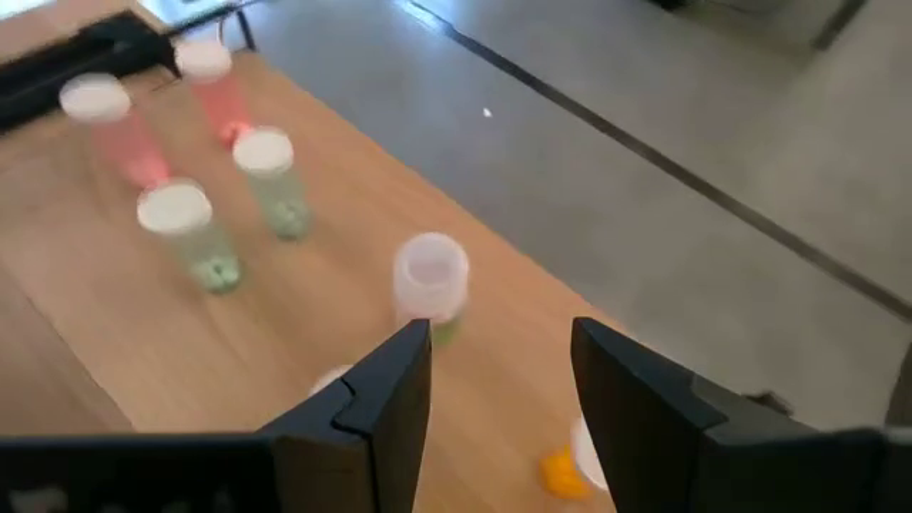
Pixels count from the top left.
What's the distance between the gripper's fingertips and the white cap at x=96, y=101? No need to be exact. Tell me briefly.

I estimate 24 cm.

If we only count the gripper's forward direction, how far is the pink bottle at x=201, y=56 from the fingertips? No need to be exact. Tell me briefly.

I'd say 17 cm.

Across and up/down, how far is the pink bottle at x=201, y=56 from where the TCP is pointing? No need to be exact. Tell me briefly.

It needs 15 cm left and 7 cm up.

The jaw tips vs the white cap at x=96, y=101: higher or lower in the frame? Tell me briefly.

In the frame, the jaw tips appear lower than the white cap at x=96, y=101.

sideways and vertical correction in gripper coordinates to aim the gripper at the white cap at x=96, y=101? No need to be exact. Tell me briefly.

You'd move 19 cm left and 5 cm up.

